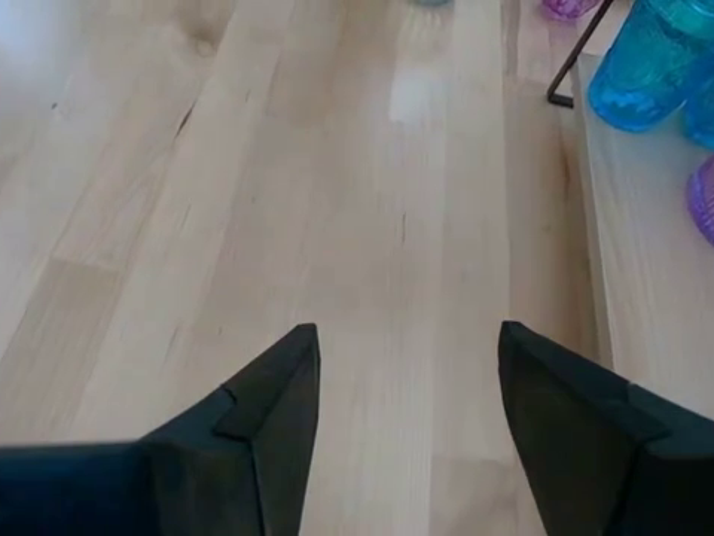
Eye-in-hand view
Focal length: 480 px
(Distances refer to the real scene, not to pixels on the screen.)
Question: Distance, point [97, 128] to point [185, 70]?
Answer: 0.081 m

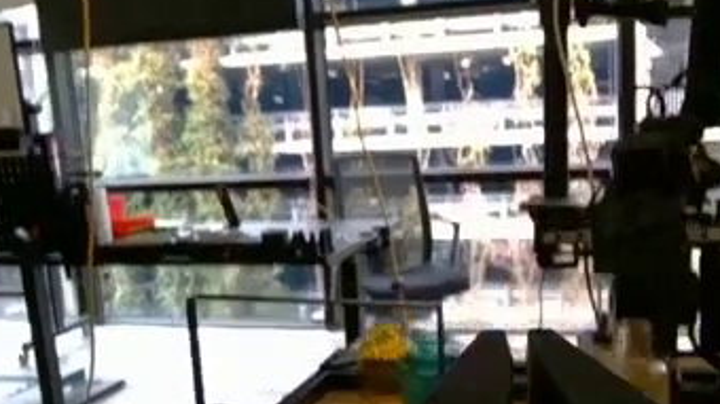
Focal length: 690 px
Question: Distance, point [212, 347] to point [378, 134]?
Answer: 1.271 m

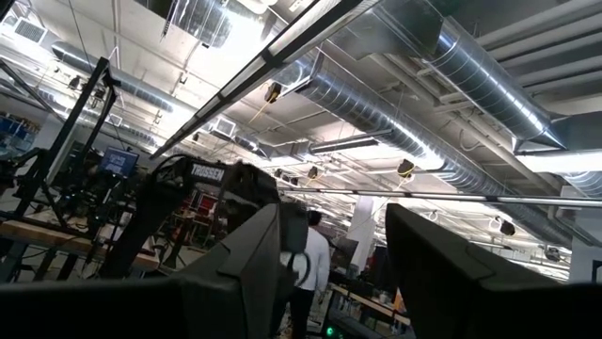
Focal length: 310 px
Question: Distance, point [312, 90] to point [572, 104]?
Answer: 2.066 m

